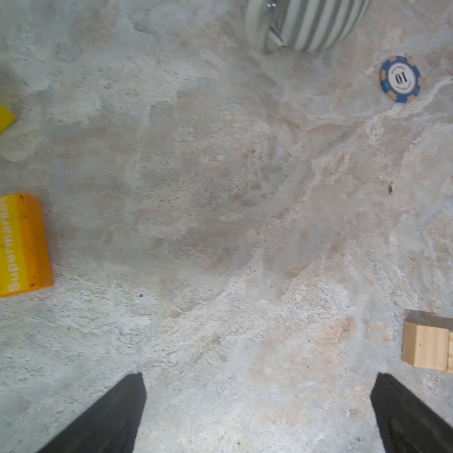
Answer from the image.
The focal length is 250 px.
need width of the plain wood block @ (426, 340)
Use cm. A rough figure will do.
3 cm
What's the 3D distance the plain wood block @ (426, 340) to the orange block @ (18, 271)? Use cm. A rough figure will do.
29 cm
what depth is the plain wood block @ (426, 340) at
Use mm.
199 mm
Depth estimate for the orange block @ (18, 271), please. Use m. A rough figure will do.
0.16 m
